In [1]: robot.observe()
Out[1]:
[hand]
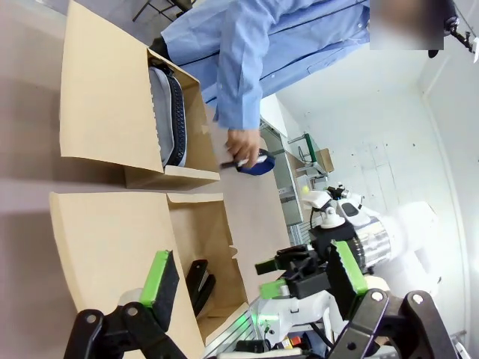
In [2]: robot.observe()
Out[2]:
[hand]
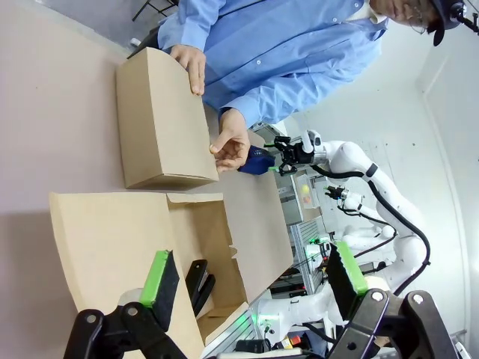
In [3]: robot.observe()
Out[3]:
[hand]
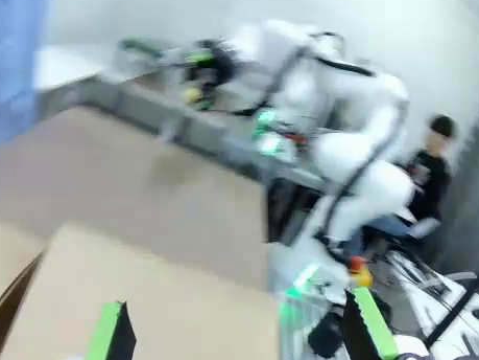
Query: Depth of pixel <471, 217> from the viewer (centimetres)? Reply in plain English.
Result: The camera is 296.6 cm from pixel <471, 217>.
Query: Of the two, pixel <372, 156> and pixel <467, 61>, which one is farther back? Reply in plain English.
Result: That's pixel <467, 61>.
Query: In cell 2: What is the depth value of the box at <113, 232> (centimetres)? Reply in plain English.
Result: I'd say 26.9 cm.
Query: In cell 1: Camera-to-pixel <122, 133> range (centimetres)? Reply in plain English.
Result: Approximately 32.5 cm.
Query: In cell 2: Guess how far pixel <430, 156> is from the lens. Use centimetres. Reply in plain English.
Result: Roughly 283.1 cm.
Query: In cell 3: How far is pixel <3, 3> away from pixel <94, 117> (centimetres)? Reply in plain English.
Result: Around 47.9 cm.
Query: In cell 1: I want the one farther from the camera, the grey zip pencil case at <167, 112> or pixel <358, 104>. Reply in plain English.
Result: Pixel <358, 104> is farther.
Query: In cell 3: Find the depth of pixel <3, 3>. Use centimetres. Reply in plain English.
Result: It's about 54.4 cm away.
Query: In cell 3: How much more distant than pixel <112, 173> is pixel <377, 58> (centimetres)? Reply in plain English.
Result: I'd say 225.1 cm.
